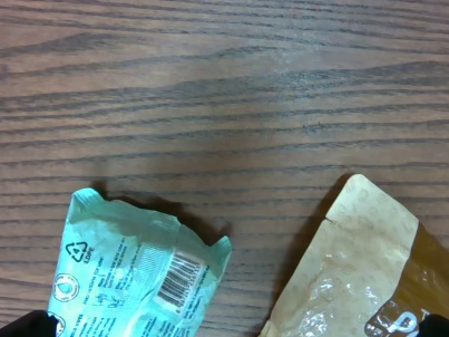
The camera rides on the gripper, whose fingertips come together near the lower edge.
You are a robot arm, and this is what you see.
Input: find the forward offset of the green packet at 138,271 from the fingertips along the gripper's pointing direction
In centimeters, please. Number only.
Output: 6.5
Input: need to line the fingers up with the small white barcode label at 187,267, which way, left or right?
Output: left
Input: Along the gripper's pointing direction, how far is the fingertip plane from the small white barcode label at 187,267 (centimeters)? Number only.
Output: 6.8
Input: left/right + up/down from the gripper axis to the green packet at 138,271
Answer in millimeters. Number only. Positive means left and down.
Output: 49, 28
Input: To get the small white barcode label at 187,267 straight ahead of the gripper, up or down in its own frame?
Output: down
